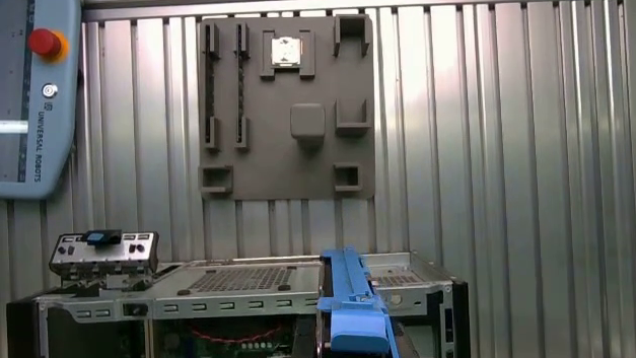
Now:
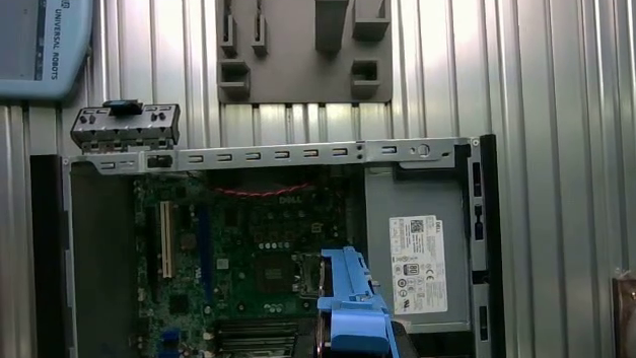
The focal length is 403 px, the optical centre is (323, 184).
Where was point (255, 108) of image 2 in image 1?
[238, 203]
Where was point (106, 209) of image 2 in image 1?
[87, 326]
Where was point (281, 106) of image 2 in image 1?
[264, 202]
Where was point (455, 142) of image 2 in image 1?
[427, 291]
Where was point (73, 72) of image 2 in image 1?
[57, 173]
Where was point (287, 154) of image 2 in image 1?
[261, 304]
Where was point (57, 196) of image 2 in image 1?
[33, 343]
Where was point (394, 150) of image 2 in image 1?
hidden
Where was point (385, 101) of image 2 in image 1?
[368, 198]
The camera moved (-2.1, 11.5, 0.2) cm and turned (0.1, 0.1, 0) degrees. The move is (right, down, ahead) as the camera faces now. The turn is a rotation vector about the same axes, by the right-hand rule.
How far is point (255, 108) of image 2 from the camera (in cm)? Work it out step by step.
In image 1: (238, 203)
Lens distortion: small
Without the rotation = (238, 203) rotated by (-0.1, -0.1, 0) degrees = (237, 204)
Shift in y = 204 − 108 = 96 px
Pixels from centre = 204 − 184 = 20 px
Depth = (focal length × move down − pixels from centre × move ahead) ÷ shift = (403 × 11.5 − 20 × 0.2) ÷ 96 = (4634.5 − 4) ÷ 96 = 4630.5 ÷ 96 = 48.2 cm
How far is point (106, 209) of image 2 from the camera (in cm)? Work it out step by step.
In image 1: (87, 326)
Lens distortion: small
Without the rotation = (87, 326) rotated by (-0.1, -0.1, 0) degrees = (86, 327)
Shift in y = 327 − 209 = 118 px
Pixels from centre = 327 − 184 = 143 px
Depth = (focal length × move down − pixels from centre × move ahead) ÷ shift = (403 × 11.5 − 143 × 0.2) ÷ 118 = (4634.5 − 28.6) ÷ 118 = 4605.9 ÷ 118 = 39.0 cm
